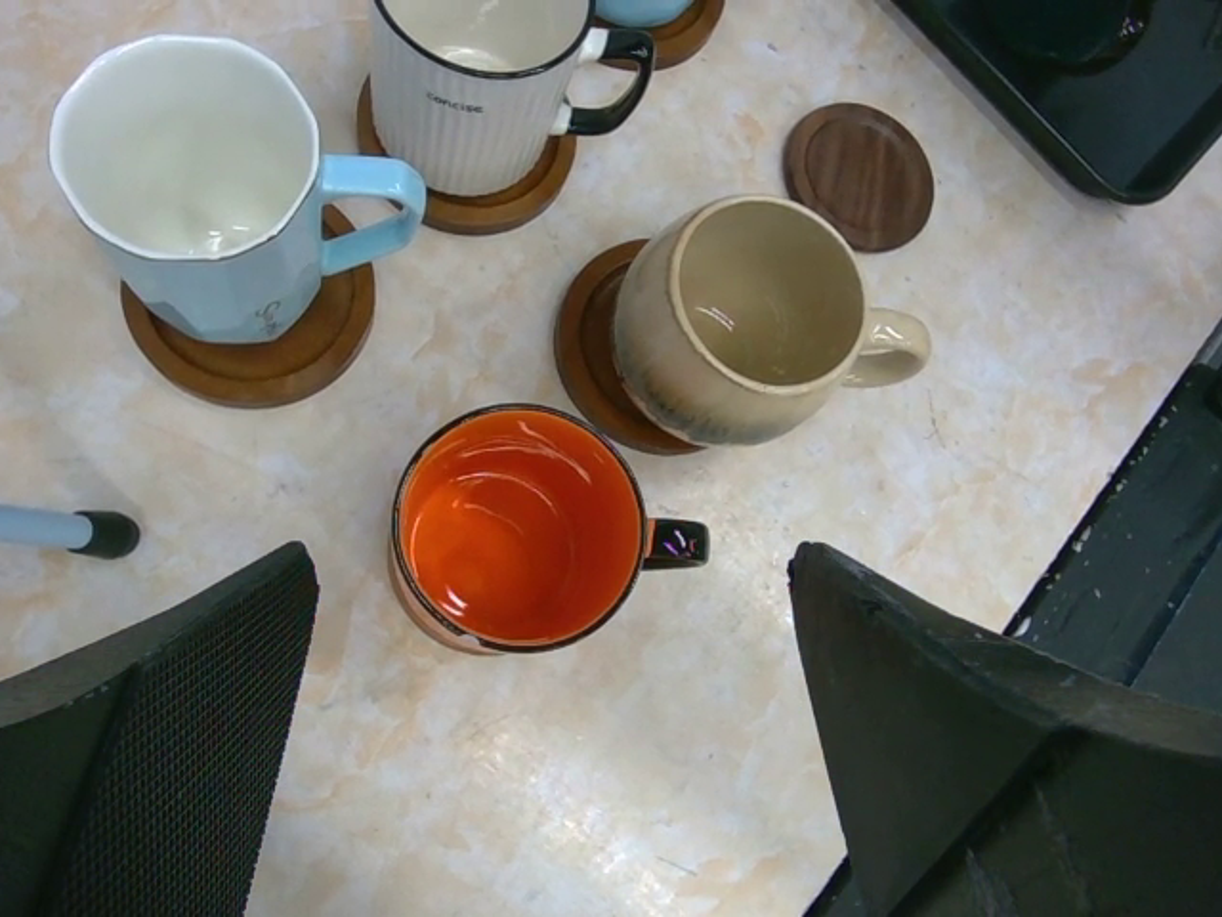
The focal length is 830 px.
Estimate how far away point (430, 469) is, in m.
0.30
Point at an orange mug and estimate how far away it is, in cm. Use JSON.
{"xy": [529, 539], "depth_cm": 36.5}
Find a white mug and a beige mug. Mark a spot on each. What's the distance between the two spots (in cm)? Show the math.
White mug: at (474, 58), depth ~ 33.5 cm
Beige mug: at (749, 329), depth ~ 38.2 cm
Offset in the image plane ~ 16.1 cm
Depth offset = 38.2 - 33.5 = 4.7 cm
Distance = sqrt(offset in the image plane**2 + depth offset**2) = sqrt(16.1**2 + 4.7**2) = 16.8 cm
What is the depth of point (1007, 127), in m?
0.49
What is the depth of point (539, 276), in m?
0.41
